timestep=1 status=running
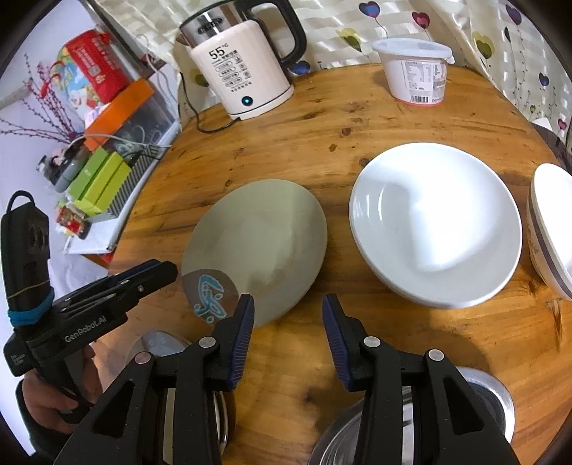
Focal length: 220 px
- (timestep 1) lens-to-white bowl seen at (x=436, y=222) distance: 5.0 in
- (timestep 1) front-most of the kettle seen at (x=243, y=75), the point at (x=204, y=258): the point at (x=204, y=258)
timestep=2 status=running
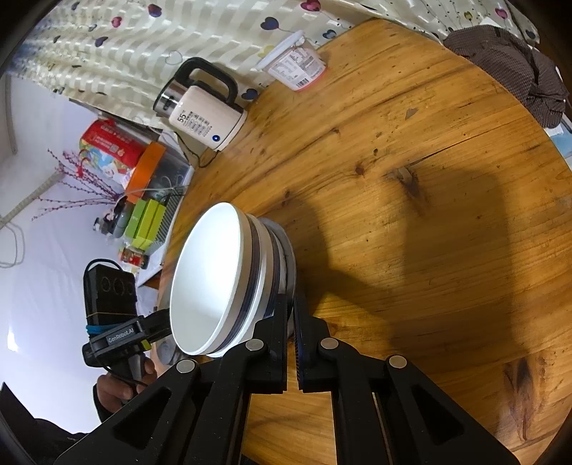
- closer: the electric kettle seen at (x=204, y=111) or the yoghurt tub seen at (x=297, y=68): the yoghurt tub
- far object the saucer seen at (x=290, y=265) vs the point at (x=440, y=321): the saucer seen at (x=290, y=265)
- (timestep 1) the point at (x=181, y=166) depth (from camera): 14.5 in
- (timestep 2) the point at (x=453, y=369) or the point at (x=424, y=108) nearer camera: the point at (x=453, y=369)
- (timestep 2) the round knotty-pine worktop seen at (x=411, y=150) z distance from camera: 5.6 in
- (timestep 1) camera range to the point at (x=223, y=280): 7.7 in
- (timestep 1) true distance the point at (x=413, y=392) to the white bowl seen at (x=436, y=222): 4.4 in
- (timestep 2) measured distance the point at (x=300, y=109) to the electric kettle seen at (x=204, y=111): 11.3 in
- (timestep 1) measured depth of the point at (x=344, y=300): 6.2 in
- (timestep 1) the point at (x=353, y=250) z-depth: 6.8 in
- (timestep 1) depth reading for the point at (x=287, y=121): 11.9 in
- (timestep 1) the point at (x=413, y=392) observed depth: 2.5 in
